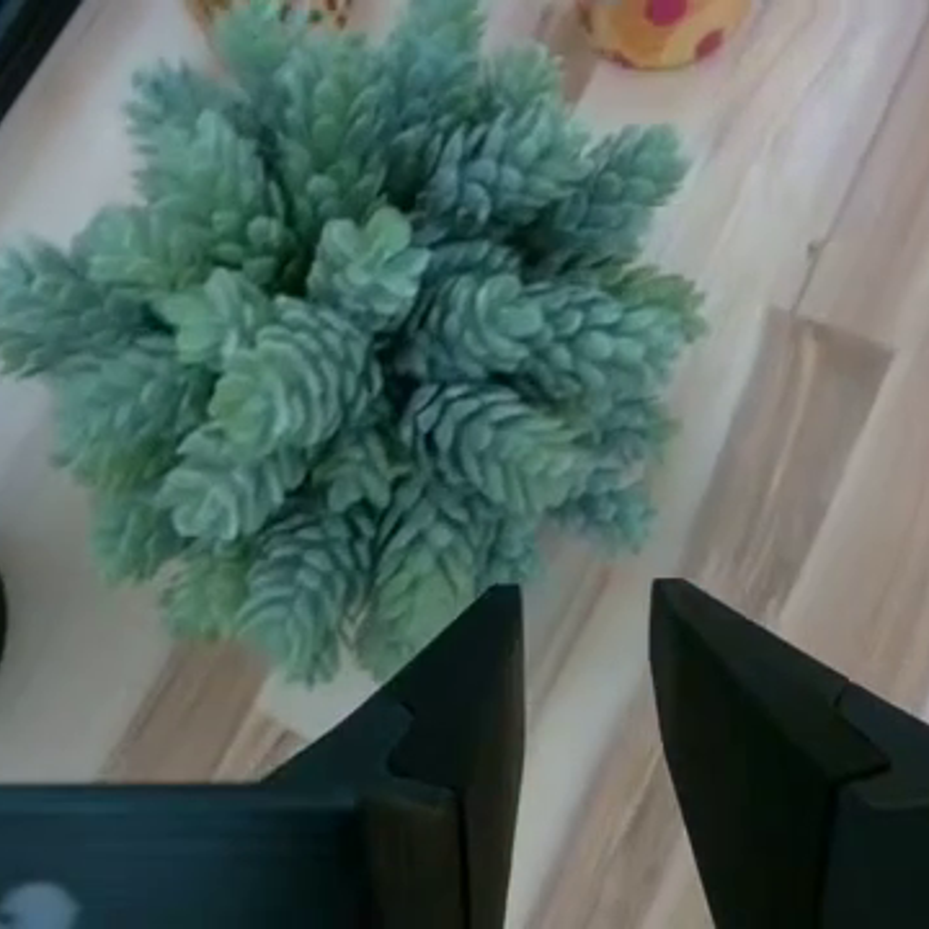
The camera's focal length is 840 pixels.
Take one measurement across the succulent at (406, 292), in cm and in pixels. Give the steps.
True span ~ 14.2 cm
Edge pixels: (74, 479), (677, 141)
Span in the image = sqrt((677 - 74)**2 + (479 - 141)**2) = 691 px
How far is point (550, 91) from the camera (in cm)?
17.3
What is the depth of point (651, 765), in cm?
23.6
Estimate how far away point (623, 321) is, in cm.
16.0
